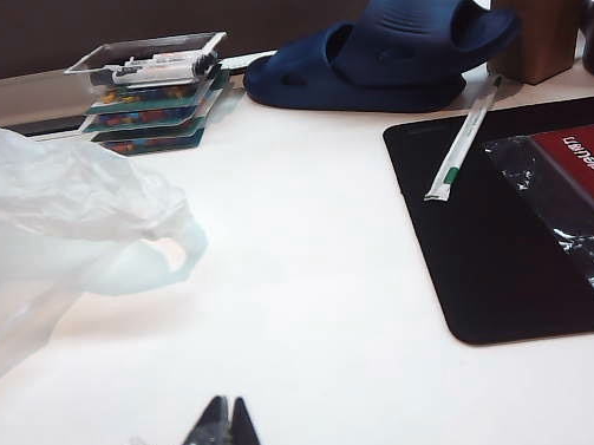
What's the distance to the spot at pixel column 458, row 11 from the camera position in m?
=> About 0.545 m from the camera.
What's farther from the viewpoint: the spot at pixel column 592, row 170 or the spot at pixel column 335, row 436?
=> The spot at pixel column 592, row 170 is the farther one.
How far from the camera would you say the spot at pixel column 23, row 197 is in m?
=> I'd estimate 0.368 m.
please estimate depth for the spot at pixel column 324, row 377
(Unit: m)
=> I'd say 0.320 m.
how about the spot at pixel column 383, row 360, is it farther than 0.8 m from the camera
(yes/no)
=> no
Let me know the depth of the spot at pixel column 281, row 432. (Unit: m)
=> Approximately 0.295 m.
